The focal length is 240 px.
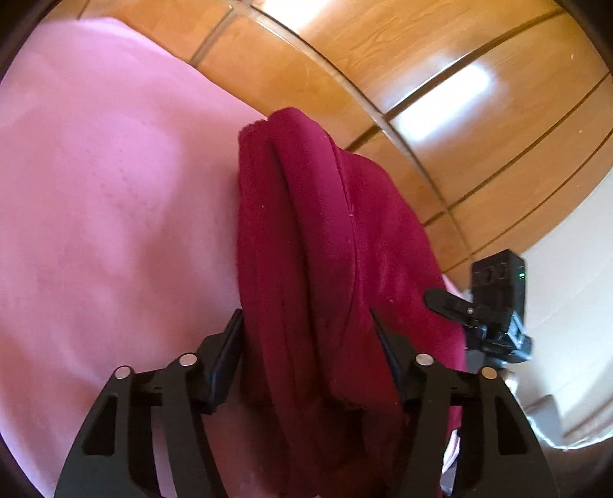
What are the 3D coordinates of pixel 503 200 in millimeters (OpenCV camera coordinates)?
(692, -191, 604)

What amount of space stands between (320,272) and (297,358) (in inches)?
1.59

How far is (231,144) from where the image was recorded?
23.9 cm

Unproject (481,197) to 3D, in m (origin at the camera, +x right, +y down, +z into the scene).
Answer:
(0.565, -0.185, 0.600)

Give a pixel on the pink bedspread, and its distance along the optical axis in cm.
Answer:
(107,215), 10.2 cm

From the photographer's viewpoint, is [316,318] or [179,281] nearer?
[316,318]

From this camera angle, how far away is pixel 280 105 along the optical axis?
0.402 m

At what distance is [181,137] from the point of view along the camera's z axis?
181mm

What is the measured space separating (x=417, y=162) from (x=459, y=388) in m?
0.577

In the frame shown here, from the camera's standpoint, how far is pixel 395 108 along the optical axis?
0.409 m

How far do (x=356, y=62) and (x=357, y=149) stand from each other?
0.204 meters

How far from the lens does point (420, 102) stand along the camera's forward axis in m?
0.391

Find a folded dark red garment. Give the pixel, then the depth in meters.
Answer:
(326,249), 0.108 meters

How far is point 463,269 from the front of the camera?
0.915m

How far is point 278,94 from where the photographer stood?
0.383m

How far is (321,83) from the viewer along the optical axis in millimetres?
370

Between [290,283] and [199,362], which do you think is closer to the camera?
[199,362]

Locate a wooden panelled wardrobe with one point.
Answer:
(422, 69)

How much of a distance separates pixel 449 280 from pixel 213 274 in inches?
43.80

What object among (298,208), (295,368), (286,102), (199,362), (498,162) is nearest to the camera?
(199,362)
